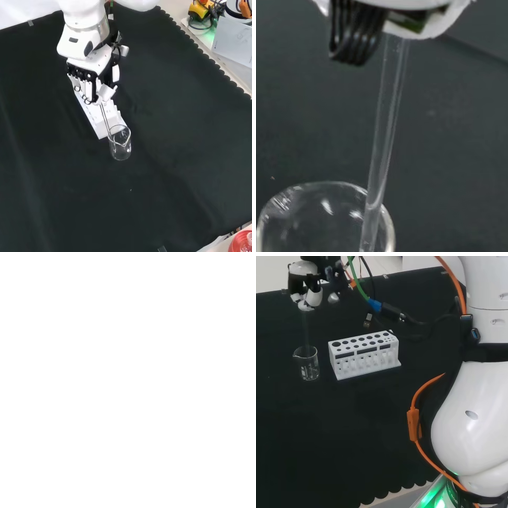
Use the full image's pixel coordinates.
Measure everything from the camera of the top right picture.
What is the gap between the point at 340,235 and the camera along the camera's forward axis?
27.9 cm

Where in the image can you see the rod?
(383, 149)

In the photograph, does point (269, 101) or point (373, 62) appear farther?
point (373, 62)

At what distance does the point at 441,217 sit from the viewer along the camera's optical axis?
351 mm

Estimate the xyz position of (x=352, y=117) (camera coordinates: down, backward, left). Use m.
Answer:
(-0.008, -0.420, 0.027)

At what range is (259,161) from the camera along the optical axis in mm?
387

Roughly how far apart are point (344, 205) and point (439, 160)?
14.7 centimetres

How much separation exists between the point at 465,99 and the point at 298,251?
231mm

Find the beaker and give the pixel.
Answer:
[324, 246]

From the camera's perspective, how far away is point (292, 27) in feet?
1.67

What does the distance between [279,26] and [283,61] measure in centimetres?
6.0

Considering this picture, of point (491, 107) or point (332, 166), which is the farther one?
point (491, 107)

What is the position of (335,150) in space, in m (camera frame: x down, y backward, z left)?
(0.021, -0.395, 0.040)

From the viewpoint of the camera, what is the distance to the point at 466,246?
1.102 ft

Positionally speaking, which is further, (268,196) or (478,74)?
(478,74)

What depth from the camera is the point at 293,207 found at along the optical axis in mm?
254

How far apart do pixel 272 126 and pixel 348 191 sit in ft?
0.60

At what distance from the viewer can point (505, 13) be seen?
52.4 cm

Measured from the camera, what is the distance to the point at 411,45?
1.600 ft
